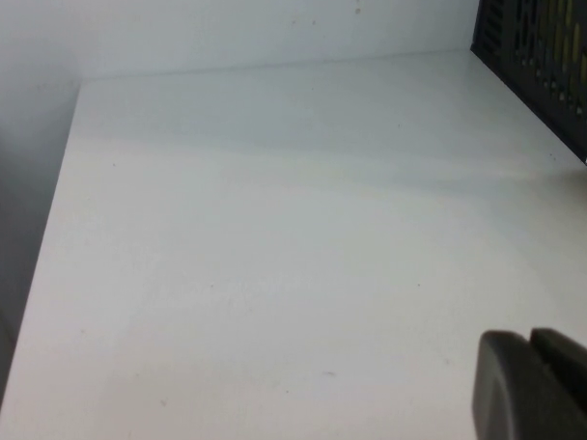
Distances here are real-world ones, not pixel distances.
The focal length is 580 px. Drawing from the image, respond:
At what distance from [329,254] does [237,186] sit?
0.09m

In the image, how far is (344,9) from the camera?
1.829 ft

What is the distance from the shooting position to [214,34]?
21.58 inches

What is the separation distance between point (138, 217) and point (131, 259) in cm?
4.0

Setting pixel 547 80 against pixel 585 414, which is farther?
pixel 547 80

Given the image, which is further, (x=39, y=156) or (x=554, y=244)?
(x=39, y=156)

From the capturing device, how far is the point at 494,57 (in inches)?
22.63

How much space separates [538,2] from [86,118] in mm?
389

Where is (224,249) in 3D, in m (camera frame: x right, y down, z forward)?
(-0.043, 0.018, 0.362)

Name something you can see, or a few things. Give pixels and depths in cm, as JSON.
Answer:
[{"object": "stand", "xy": [548, 62], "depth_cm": 49.2}]

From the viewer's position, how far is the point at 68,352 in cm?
29.7

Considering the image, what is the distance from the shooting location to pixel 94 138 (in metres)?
0.46

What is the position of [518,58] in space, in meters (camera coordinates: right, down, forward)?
(0.203, -0.146, 0.534)

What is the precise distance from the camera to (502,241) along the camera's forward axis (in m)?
0.38

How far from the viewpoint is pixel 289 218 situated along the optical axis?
38.8 cm

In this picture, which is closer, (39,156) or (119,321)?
(119,321)

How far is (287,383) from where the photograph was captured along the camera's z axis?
28.6cm

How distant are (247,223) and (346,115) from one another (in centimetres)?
16.7
